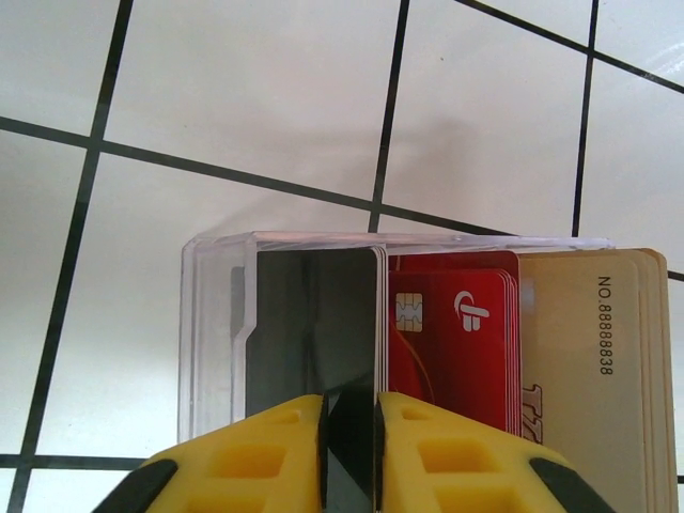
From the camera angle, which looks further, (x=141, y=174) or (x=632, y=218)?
(x=632, y=218)

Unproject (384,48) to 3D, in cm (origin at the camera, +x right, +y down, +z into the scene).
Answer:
(1.7, -8.6, 17.0)

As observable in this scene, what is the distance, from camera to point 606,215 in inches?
7.97

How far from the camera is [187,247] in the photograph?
0.143m

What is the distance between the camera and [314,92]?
0.160 meters

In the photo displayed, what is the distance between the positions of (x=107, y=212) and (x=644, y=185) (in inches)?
9.56

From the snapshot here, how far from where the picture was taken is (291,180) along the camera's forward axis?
15.6cm

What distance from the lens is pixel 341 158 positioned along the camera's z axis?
0.532 feet

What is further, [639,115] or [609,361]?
[639,115]

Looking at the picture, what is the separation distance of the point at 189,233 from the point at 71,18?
0.258ft

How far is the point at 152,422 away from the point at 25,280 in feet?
0.195

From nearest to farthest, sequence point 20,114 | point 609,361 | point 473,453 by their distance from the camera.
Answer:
1. point 473,453
2. point 609,361
3. point 20,114

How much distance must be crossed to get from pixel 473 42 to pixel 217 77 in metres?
0.112

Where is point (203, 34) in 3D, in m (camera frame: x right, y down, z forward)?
(-0.049, -0.080, 0.149)

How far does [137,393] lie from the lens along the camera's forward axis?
0.448 feet

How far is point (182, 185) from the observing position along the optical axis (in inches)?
5.67

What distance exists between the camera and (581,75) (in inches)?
7.97
